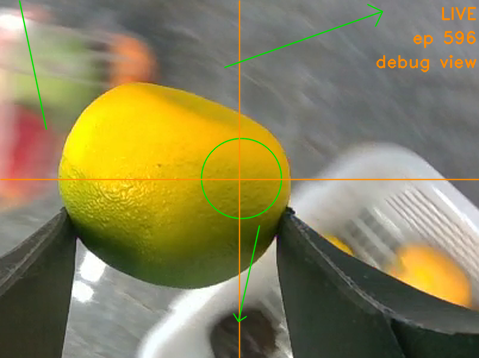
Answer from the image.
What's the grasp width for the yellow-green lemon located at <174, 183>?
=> About 66 mm
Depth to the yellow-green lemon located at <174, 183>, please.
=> About 123 mm
